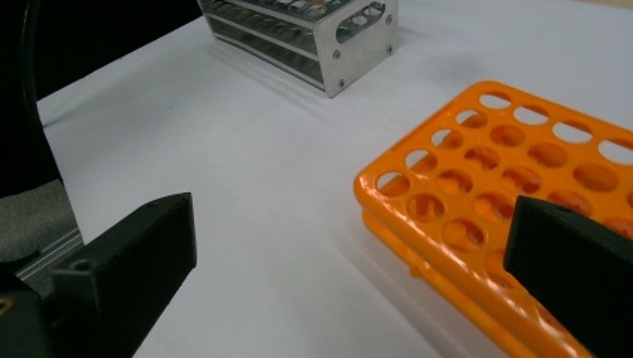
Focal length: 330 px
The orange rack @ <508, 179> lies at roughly 17 cm from the camera.
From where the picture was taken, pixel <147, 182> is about 30 cm away.
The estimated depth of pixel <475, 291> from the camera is 14 cm.
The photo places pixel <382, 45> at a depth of 33 cm.
